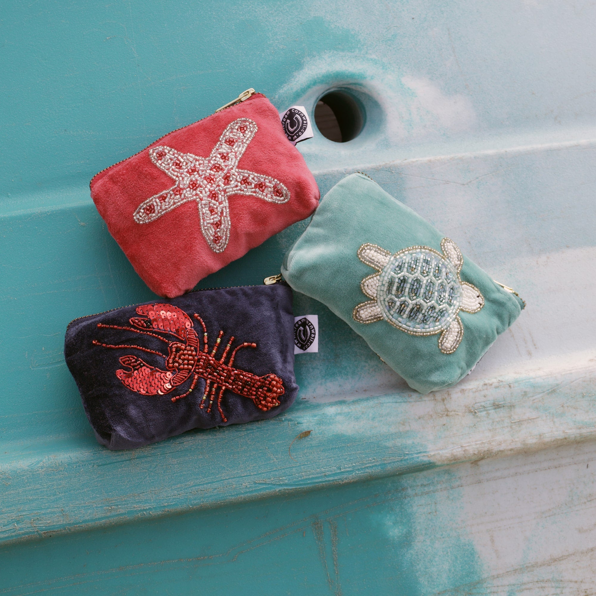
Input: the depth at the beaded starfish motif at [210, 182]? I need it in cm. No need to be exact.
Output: 39 cm
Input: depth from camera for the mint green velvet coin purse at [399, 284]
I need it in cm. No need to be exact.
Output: 39 cm
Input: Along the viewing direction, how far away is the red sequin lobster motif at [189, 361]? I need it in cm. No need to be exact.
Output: 39 cm
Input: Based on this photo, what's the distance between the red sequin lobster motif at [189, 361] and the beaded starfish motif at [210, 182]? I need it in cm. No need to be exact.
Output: 10 cm
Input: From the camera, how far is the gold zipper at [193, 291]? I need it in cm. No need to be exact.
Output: 40 cm
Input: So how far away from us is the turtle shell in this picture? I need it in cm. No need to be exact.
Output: 39 cm
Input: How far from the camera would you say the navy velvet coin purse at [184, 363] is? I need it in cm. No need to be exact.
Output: 39 cm
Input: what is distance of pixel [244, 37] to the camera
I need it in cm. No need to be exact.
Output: 44 cm
